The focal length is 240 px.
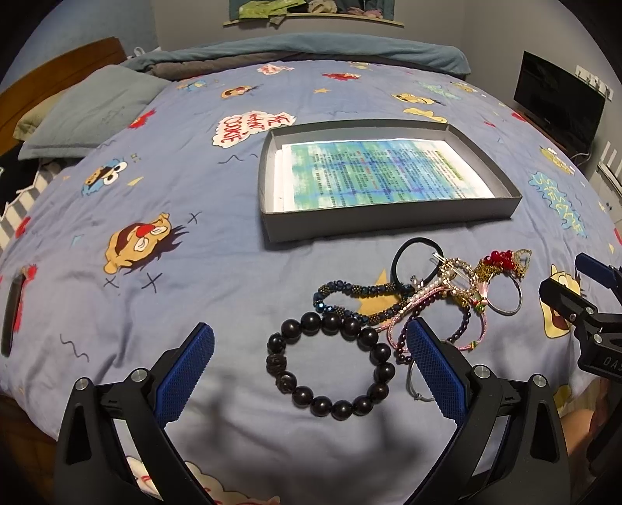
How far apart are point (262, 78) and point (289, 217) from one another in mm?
732

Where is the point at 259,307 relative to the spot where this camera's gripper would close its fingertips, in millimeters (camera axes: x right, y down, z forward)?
(-40, 4, 48)

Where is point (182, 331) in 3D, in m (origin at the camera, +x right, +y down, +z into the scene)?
(-0.100, 0.059, 0.161)

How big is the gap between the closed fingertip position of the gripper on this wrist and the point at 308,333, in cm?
4.4

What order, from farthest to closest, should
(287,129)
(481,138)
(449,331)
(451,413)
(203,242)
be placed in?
(481,138), (287,129), (203,242), (449,331), (451,413)

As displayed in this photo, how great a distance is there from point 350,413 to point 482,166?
341 mm

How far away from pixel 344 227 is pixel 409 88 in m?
0.66

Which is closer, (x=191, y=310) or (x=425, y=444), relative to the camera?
(x=425, y=444)

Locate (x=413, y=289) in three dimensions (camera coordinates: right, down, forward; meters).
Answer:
(0.081, 0.026, 0.178)

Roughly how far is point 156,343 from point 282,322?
10.8cm

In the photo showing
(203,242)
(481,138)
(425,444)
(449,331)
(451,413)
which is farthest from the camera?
(481,138)

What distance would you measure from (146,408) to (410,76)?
107.1 cm

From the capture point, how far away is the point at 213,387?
143 millimetres

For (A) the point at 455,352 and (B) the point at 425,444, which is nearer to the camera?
(A) the point at 455,352

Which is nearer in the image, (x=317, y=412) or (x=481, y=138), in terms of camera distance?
(x=317, y=412)

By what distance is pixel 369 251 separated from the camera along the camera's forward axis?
205mm

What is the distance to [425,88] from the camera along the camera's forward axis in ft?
1.88

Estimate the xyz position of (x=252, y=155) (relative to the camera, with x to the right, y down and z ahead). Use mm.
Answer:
(-84, -144, 314)

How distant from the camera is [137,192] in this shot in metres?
0.28

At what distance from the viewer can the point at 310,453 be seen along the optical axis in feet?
0.39

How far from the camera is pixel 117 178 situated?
31.3 centimetres

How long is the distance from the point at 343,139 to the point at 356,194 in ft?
0.42

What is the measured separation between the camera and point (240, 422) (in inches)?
5.13

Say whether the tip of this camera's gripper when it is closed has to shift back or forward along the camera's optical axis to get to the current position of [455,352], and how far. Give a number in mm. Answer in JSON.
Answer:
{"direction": "back", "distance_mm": 56}

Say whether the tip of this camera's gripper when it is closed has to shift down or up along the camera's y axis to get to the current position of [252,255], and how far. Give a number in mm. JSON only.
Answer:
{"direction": "up", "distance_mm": 36}

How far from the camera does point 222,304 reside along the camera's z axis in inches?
7.01

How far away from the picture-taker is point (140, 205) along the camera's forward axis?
0.874 ft
